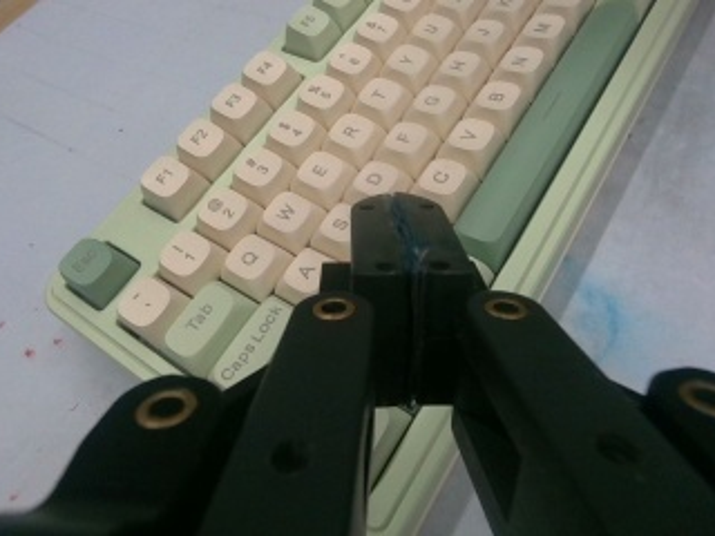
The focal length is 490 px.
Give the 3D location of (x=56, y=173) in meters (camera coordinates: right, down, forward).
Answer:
(-0.151, -0.048, 0.243)

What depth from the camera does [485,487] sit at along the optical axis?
7.2 cm

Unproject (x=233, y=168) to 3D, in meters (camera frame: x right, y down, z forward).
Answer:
(-0.044, -0.035, 0.173)

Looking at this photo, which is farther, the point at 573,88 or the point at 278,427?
the point at 573,88

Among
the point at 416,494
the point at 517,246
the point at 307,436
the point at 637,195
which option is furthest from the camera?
the point at 637,195

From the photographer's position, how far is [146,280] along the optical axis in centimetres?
14.9

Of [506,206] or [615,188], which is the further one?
[615,188]

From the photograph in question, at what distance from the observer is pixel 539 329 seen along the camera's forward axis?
2.77 inches

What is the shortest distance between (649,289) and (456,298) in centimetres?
10.0

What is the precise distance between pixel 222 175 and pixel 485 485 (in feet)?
0.458

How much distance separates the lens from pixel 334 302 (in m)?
0.078

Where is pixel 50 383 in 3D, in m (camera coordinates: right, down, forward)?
(-0.115, 0.043, 0.182)

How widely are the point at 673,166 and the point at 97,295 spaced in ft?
0.654

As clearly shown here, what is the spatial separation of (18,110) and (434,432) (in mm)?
297

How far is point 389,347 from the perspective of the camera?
0.085 metres

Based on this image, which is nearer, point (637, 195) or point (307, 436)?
point (307, 436)

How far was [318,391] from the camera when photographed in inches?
2.36

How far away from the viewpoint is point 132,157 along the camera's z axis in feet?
0.774

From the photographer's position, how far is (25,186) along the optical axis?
0.243 metres

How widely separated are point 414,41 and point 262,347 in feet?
0.421

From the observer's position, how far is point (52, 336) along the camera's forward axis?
0.193 metres

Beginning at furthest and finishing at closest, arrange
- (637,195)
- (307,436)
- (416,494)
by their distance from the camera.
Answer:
(637,195)
(416,494)
(307,436)
